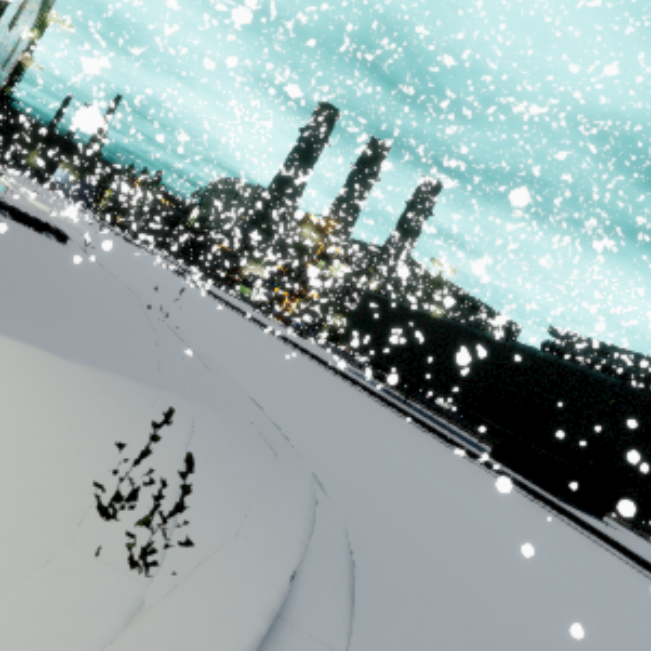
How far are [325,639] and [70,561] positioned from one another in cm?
154

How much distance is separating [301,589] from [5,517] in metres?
1.87

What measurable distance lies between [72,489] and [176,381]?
3.56 metres

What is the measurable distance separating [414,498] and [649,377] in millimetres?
47815

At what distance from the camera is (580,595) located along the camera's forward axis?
28.6 ft

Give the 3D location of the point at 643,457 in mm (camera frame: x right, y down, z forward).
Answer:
(8946, 3601, 20143)

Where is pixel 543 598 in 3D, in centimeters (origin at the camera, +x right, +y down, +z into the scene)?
(223, 274, 745)

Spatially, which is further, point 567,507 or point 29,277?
point 567,507

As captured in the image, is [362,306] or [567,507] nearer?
[567,507]

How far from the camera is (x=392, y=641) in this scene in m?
4.13

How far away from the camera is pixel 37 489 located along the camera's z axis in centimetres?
288

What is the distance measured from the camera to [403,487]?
962cm

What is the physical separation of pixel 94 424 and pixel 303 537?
136cm

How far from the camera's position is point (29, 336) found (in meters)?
5.33

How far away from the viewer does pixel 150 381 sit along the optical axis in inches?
239

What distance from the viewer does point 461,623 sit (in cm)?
514

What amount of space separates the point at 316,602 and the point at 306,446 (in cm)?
491

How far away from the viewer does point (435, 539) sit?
7.42 m

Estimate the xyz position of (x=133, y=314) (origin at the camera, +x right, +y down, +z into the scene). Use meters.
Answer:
(-2.86, -0.20, 10.24)

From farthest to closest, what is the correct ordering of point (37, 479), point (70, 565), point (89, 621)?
point (37, 479) → point (70, 565) → point (89, 621)

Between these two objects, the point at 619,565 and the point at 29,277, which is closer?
the point at 29,277

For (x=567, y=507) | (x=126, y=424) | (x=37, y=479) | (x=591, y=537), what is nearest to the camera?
(x=37, y=479)

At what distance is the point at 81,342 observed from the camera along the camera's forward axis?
616cm
